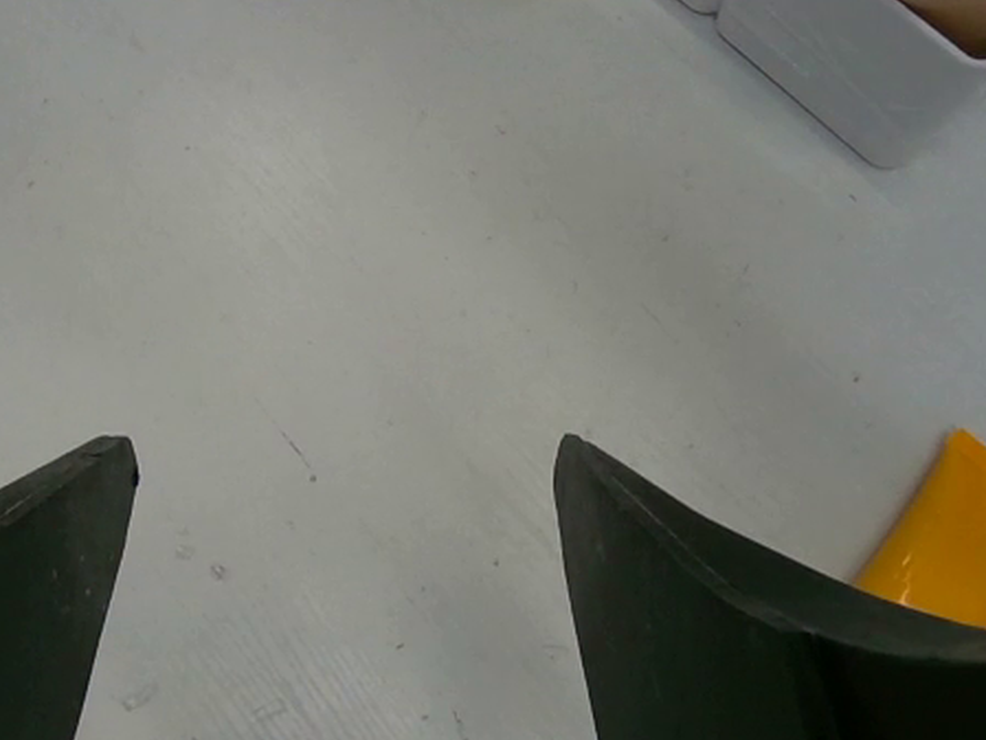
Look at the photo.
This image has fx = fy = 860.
Input: Pulling the orange tube @ <980, 528> to centre it in the picture: is the leading edge its left or right side?
Output: left
Input: A hand reaching in from which edge of the photo is less likely to knock the orange tube @ <980, 528>, right or left?
Output: left
